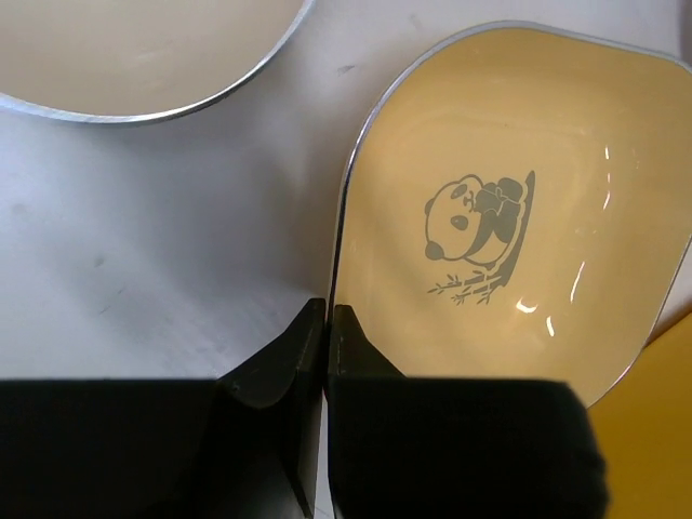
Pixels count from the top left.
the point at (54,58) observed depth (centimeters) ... 10.7
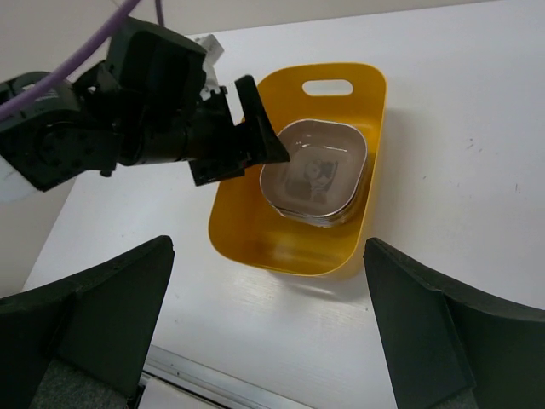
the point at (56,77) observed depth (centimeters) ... 23.6
